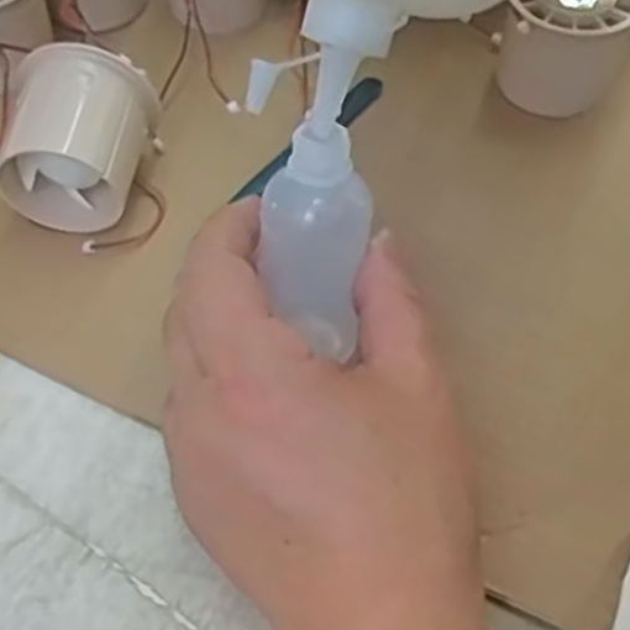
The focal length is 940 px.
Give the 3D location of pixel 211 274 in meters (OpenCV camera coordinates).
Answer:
(-0.029, -0.011, 0.264)

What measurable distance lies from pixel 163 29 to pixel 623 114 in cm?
21.1

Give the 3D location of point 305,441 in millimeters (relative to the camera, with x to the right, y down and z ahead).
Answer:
(-2, 33, 244)

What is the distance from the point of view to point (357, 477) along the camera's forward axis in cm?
24.2

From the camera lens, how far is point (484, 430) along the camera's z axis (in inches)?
12.94

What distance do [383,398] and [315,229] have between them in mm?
59

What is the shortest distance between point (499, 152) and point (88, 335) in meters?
0.185

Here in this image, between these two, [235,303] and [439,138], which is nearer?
[235,303]

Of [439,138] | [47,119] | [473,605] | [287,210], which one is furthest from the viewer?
[439,138]

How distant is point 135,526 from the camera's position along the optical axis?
0.311m

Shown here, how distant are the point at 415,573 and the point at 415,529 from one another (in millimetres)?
11

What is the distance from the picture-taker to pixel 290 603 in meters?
0.249

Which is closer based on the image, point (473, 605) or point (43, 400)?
point (473, 605)

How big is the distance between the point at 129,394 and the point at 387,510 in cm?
12.9

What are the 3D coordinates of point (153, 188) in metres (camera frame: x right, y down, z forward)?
(-0.066, -0.052, 0.383)

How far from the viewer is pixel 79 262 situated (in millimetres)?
361

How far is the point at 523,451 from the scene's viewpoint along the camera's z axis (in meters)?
0.325

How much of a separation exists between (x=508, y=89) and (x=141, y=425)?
0.716 feet

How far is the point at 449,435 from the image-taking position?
25.7cm

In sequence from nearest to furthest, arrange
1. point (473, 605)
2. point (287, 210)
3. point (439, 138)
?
point (473, 605) → point (287, 210) → point (439, 138)

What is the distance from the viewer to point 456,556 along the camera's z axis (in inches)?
9.59

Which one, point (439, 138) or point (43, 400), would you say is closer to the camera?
point (43, 400)

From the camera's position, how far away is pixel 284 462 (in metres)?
0.245
